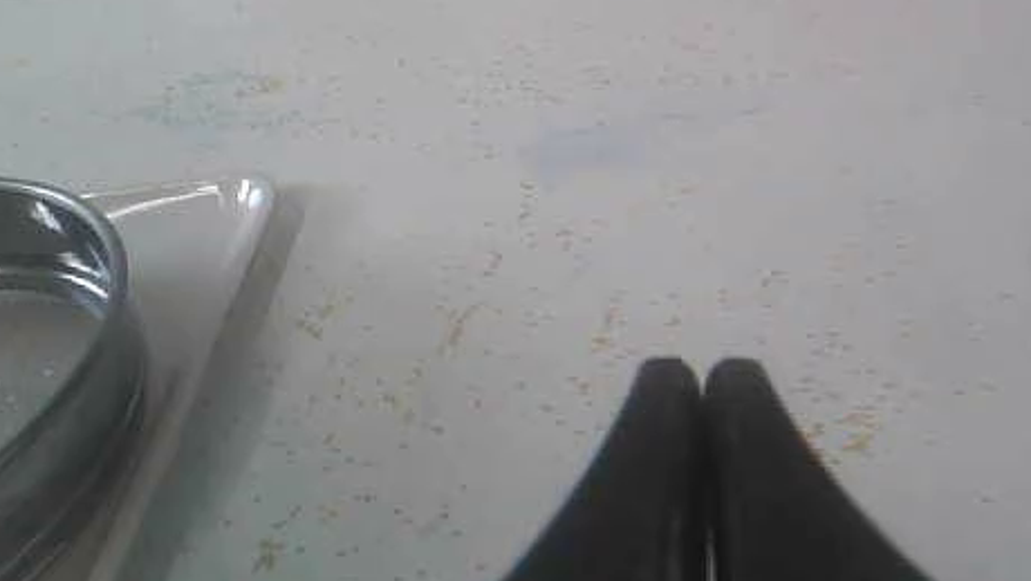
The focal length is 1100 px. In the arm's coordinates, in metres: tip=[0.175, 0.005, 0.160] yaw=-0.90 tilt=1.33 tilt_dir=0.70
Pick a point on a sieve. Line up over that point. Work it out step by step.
Sieve: at (43, 330)
Going straight down, the gripper lands: below the picture
Error right in the picture ≈ -0.246 m
Error up in the picture ≈ 0.218 m
Picture right, in the arm's axes = (cos(yaw), sin(yaw)) = (cos(-0.90), sin(-0.90)) = (0.622, -0.783)
Picture up, in the arm's axes = (-sin(yaw), cos(yaw)) = (0.783, 0.622)
Move = error right * picture right + error up * picture up = -0.246 * (0.622, -0.783) + 0.218 * (0.783, 0.622) = (0.018, 0.328) m
New position = tip + move = (0.175, 0.005) + (0.018, 0.328) = (0.193, 0.333) m
Length of the move = sqrt(0.018^2 + 0.328^2) = 0.328 m
Already lined up (within 0.02 m)? 0.328 >= 0.02, so no
